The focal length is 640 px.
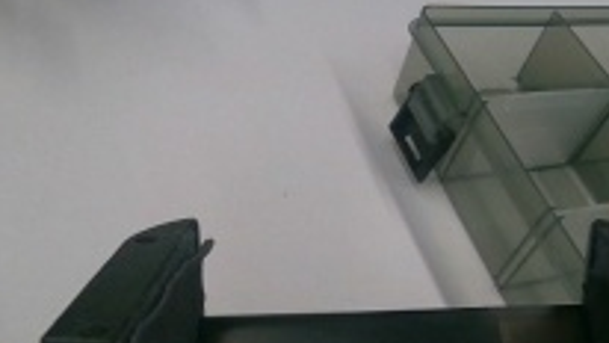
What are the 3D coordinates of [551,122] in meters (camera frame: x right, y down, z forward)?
(0.091, -0.018, 0.234)

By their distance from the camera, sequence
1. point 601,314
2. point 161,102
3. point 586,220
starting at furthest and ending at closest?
point 161,102 > point 586,220 > point 601,314

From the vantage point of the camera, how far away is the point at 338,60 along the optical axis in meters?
0.28

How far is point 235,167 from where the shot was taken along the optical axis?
0.23 meters

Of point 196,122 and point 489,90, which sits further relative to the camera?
point 489,90

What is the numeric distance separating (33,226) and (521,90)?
204mm

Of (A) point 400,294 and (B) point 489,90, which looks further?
(B) point 489,90

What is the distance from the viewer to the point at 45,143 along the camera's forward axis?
21.6cm

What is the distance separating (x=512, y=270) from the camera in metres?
0.20

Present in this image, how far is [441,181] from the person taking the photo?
23.7 centimetres

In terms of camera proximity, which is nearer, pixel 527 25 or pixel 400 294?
pixel 400 294

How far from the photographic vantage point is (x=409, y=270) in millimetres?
211

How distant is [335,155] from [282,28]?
74 mm

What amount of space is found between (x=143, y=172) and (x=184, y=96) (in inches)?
1.60

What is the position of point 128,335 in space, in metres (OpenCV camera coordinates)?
(-0.017, 0.016, 0.063)

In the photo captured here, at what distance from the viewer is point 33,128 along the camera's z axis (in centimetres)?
22.0

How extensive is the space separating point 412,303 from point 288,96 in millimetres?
98

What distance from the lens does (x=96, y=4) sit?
26.8cm

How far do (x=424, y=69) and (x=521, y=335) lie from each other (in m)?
0.17

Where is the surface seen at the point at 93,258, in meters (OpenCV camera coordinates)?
(-0.062, 0.026, 0.191)

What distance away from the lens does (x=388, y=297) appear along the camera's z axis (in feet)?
0.66

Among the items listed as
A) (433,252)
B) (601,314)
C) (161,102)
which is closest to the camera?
(601,314)

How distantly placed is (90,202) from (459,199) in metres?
0.12
